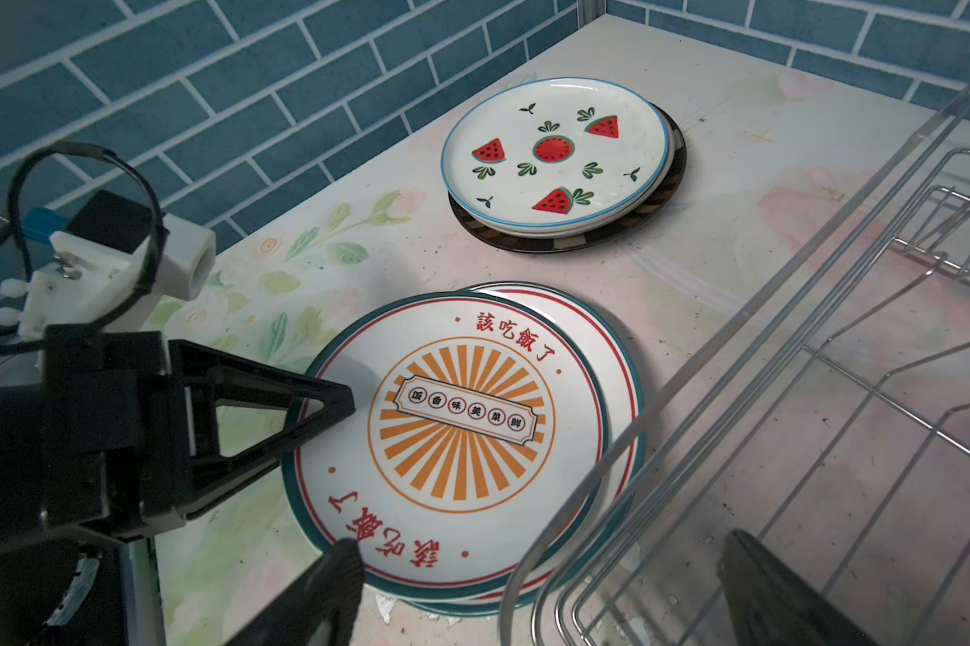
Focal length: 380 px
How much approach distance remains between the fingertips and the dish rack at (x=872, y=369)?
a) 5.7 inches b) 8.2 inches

a

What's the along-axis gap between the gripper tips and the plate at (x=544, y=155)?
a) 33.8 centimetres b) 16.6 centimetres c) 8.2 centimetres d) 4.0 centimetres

a

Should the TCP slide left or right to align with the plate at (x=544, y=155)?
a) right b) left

a

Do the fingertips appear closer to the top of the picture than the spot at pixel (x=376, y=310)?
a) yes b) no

b

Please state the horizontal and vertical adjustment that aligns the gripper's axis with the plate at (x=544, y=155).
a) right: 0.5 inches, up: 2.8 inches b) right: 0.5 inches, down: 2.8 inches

a

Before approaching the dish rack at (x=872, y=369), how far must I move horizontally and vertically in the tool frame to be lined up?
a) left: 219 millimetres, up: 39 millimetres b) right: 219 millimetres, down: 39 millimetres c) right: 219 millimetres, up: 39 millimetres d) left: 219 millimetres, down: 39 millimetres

b

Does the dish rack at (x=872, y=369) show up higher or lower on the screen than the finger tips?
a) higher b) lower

a

